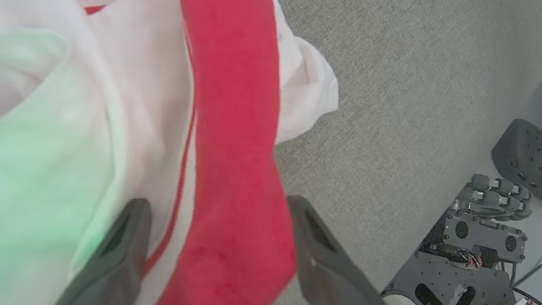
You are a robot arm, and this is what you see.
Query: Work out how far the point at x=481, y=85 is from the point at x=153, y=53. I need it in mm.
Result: ~240mm
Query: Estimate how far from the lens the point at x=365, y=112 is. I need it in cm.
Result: ~20.4cm
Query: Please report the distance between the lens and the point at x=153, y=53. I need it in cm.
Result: ~10.3cm
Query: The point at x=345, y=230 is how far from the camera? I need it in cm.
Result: ~20.1cm
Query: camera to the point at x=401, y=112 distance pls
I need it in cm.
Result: ~21.7cm
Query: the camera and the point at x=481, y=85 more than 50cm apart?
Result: no
